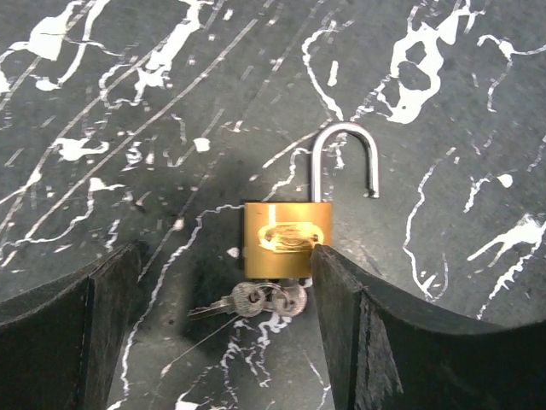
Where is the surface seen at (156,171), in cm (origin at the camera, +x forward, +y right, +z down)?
(15.7, -5.1, -1.5)

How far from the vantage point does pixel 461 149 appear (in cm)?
17.1

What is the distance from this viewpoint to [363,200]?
0.167 meters

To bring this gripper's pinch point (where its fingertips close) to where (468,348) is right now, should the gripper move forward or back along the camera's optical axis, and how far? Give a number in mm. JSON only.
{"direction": "back", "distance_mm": 98}

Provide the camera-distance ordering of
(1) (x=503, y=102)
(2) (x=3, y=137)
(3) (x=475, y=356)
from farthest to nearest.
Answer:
1. (1) (x=503, y=102)
2. (2) (x=3, y=137)
3. (3) (x=475, y=356)

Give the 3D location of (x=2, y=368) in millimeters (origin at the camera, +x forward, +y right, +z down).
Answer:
(60, -47, 28)

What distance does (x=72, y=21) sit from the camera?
0.151 metres

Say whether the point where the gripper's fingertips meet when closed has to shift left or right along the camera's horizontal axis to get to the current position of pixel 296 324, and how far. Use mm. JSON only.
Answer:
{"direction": "right", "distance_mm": 31}

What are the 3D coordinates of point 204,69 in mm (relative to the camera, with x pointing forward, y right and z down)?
(158, -30, -58)

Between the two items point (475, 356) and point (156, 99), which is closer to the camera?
point (475, 356)

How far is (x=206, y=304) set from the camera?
16.2 cm

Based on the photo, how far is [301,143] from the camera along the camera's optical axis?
16.3cm

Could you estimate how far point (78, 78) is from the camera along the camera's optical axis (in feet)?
0.499

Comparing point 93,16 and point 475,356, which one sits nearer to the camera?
point 475,356

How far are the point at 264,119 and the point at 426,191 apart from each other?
0.078 m

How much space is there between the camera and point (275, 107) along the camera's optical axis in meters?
0.162

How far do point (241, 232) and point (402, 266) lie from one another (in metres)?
0.074

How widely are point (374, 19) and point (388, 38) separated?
0.010m

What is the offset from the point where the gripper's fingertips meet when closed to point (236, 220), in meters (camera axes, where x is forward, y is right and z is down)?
(0.014, 0.004, -0.012)

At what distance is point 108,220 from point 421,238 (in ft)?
0.454

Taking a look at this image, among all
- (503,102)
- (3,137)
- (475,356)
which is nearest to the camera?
(475,356)

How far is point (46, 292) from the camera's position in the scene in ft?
0.290

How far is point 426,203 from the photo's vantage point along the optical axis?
0.559 ft

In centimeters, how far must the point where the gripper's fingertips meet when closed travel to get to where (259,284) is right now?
2.6

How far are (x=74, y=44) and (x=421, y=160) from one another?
0.159 metres

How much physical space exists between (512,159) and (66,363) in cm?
18.9

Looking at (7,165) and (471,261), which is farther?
(471,261)
